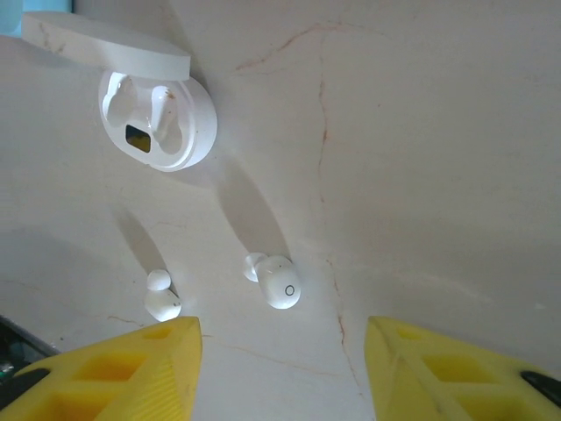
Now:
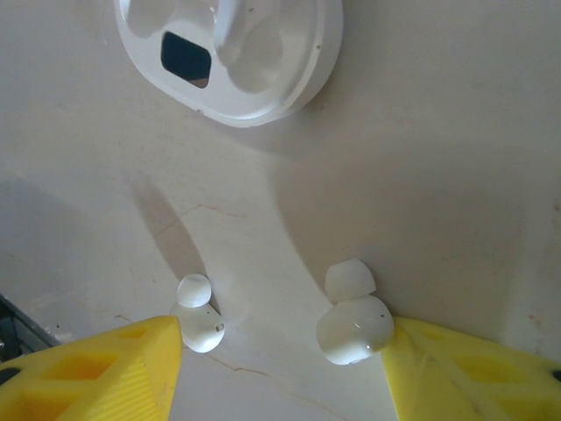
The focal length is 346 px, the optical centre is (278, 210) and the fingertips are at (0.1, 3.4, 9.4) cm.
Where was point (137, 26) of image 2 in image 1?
[112, 121]
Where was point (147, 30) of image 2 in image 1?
[118, 123]
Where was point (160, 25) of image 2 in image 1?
[124, 121]
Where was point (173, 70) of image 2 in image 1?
[132, 144]
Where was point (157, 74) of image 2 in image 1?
[124, 146]
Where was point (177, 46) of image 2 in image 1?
[133, 132]
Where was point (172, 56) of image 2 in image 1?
[131, 137]
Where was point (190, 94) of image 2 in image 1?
[142, 156]
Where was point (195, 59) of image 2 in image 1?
[142, 138]
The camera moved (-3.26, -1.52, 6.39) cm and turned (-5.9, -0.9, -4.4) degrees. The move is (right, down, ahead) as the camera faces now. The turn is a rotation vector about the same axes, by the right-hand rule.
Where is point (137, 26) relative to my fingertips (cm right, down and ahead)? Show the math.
Match in image 1: (112, 121)
Lens distortion: small
Corrected for the turn = (112, 121) rotated by (5.9, 0.9, 4.4) degrees = (122, 70)
Parallax in y = 70 - 26 = 44 px
Pixels from centre = 70 - 210 = -140 px
Depth = (focal length * move down - pixels from centre * move ahead) / parallax = (346 * (-1.52) - (-140) * 6.39) / 44 = (-525.92 - (-894.6)) / 44 = 368.68 / 44 = 8.4 cm
Right of the camera = (x - centre x) * depth / focal length = (137 - 278) * 8.4 / 346 = -3.4 cm
Down from the camera = (y - centre y) * depth / focal length = (26 - 210) * 8.4 / 346 = -4.5 cm
Offset = (right, down, depth) - fingertips = (-3.4, -4.5, 8.4) - (0.1, 3.4, 9.4) = (-3.5, -7.9, -1.0) cm
Between the fingers? no
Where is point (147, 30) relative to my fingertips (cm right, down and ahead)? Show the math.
Match in image 1: (118, 123)
Lens distortion: small
Corrected for the turn = (118, 123) rotated by (5.9, 0.9, 4.4) degrees = (128, 72)
Parallax in y = 72 - 30 = 42 px
Pixels from centre = 72 - 210 = -138 px
Depth = (focal length * move down - pixels from centre * move ahead) / parallax = (346 * (-1.52) - (-138) * 6.39) / 42 = (-525.92 - (-881.82)) / 42 = 355.9 / 42 = 8.5 cm
Right of the camera = (x - centre x) * depth / focal length = (147 - 278) * 8.5 / 346 = -3.2 cm
Down from the camera = (y - centre y) * depth / focal length = (30 - 210) * 8.5 / 346 = -4.4 cm
Offset = (right, down, depth) - fingertips = (-3.2, -4.4, 8.5) - (0.1, 3.4, 9.4) = (-3.3, -7.8, -0.9) cm
Between the fingers? no
